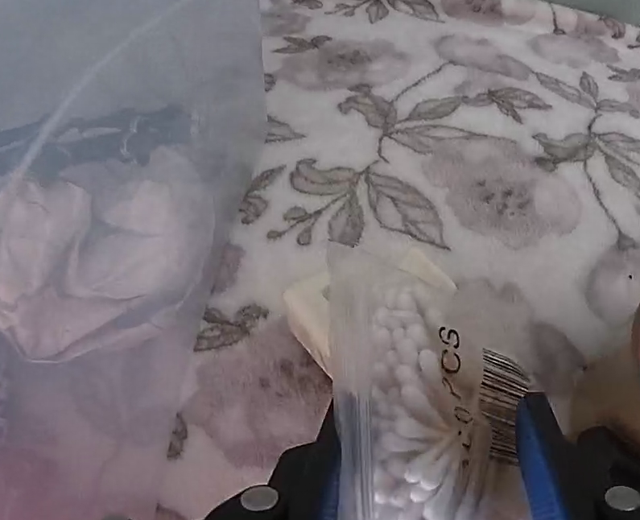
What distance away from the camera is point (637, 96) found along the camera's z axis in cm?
25.5

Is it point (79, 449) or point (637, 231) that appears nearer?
point (79, 449)

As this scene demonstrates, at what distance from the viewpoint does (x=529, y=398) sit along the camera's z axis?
0.104m

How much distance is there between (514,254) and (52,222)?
0.590 feet

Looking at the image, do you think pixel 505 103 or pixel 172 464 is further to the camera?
pixel 505 103

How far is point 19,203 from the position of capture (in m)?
0.145

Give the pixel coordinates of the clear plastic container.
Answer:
(36,49)

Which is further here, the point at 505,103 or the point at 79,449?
the point at 505,103

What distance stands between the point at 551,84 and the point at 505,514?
0.253m

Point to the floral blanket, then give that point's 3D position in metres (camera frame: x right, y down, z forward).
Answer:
(519, 130), at (0.103, -0.070, 0.238)

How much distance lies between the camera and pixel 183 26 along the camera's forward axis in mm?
126

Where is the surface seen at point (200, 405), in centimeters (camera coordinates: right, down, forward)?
(-4.6, 5.2, 17.2)

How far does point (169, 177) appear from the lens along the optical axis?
16.4 centimetres

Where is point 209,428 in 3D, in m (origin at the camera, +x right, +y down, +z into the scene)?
(-0.042, 0.059, 0.167)

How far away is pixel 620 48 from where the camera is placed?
28.8 centimetres

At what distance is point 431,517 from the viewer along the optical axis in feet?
0.310

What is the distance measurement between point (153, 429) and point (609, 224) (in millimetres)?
215

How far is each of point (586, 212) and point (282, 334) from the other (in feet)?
0.486

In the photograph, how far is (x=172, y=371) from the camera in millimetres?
180
